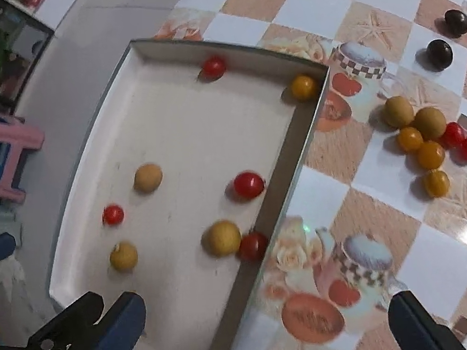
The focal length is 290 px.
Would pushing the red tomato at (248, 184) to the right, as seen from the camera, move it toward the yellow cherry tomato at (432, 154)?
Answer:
yes
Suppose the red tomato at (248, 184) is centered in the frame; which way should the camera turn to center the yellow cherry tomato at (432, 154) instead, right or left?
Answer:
right
